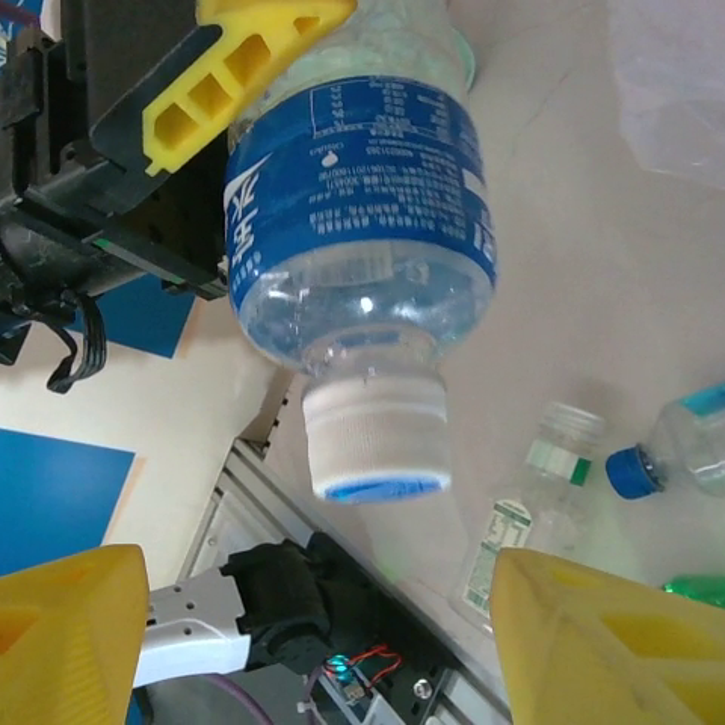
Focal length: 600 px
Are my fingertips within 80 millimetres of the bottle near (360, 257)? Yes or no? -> yes
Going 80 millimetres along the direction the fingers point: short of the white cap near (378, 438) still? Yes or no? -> no
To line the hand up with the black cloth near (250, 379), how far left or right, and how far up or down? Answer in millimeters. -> not in frame
